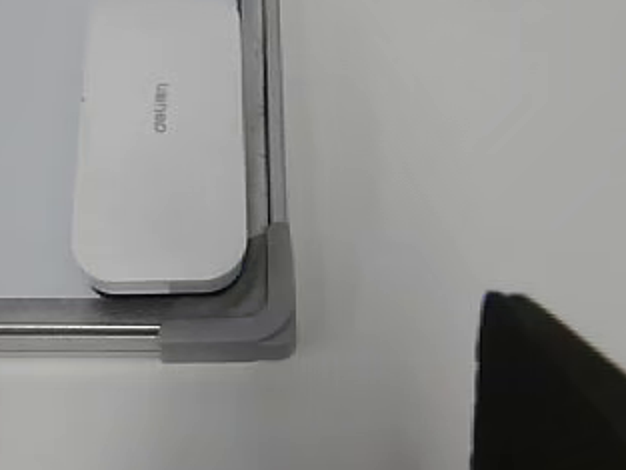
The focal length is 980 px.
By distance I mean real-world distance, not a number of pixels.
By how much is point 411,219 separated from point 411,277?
0.03 metres

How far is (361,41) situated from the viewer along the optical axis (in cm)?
42.5

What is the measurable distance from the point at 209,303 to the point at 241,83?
0.307ft

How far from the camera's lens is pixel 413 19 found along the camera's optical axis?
0.43 m

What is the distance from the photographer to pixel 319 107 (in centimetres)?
40.6

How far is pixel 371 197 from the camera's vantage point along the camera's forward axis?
1.266 ft

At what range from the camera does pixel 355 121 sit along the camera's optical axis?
0.40 m

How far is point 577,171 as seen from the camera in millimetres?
398

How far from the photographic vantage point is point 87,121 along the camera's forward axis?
14.42 inches

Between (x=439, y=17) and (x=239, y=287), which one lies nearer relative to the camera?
(x=239, y=287)

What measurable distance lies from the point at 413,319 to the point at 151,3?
0.17 metres

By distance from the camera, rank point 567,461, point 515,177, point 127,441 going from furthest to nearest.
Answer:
point 515,177 > point 127,441 > point 567,461

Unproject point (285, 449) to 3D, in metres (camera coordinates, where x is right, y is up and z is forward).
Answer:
(-0.010, -0.071, 0.335)

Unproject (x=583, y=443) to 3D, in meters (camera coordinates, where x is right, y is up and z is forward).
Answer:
(0.024, -0.019, 0.094)

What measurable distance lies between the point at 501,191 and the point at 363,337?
0.279 ft

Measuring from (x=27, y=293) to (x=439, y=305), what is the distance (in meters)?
0.15

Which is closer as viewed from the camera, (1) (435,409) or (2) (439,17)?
(1) (435,409)

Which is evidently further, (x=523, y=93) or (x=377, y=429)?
(x=523, y=93)

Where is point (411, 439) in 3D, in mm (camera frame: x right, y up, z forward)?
(32, -68, 340)

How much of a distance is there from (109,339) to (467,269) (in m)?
0.13

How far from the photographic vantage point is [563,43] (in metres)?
0.43

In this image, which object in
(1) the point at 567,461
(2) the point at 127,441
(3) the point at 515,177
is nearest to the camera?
(1) the point at 567,461

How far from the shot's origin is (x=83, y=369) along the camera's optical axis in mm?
343
